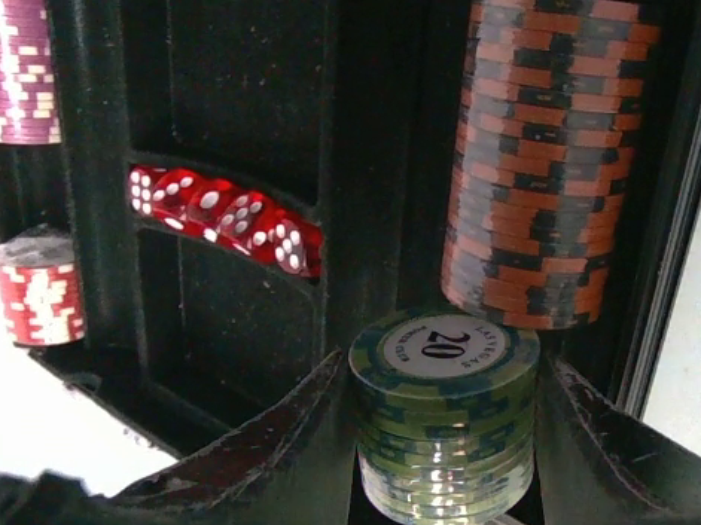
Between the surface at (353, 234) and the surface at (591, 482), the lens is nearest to the surface at (591, 482).
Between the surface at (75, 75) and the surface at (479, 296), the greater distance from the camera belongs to the surface at (75, 75).
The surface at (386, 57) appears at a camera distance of 181mm.
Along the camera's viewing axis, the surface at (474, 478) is 125mm out.
